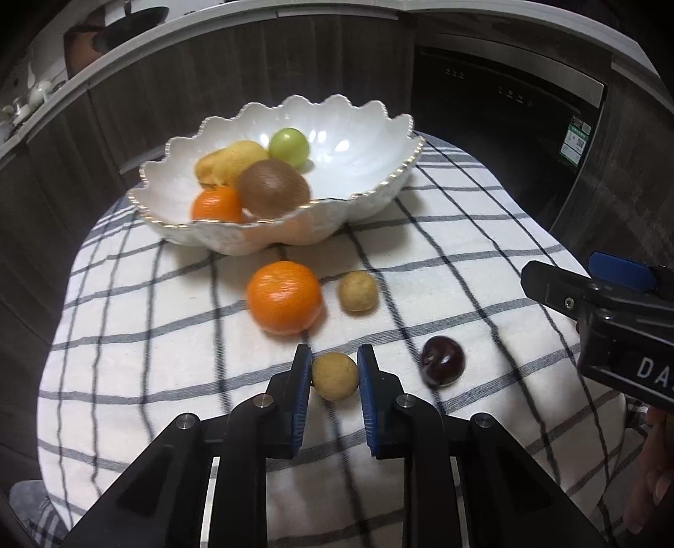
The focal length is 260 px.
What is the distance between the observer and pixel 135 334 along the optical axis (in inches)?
6.21

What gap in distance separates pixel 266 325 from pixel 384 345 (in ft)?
0.233

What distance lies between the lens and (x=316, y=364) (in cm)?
11.0

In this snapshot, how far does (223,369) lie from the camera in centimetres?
14.5

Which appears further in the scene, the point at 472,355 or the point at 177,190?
the point at 177,190

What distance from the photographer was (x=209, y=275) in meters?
0.193

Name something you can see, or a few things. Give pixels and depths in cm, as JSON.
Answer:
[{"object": "tan fruit", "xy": [334, 376], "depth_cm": 10.4}, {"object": "bowl", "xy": [294, 235], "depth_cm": 15.3}, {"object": "cloth", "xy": [168, 358], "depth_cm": 14.8}]

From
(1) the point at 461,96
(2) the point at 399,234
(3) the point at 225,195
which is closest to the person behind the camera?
(3) the point at 225,195

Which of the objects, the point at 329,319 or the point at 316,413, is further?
the point at 329,319

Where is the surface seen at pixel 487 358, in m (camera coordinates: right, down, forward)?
(0.099, 0.046, 0.142)

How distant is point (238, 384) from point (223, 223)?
93 millimetres

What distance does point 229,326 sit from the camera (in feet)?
0.538

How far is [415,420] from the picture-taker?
65mm

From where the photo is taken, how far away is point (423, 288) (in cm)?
17.8

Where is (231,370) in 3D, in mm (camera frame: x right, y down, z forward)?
(-63, 51, 145)

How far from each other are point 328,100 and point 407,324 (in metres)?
0.305

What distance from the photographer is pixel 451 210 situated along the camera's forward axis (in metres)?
0.234

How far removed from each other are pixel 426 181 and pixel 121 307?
1.117 feet
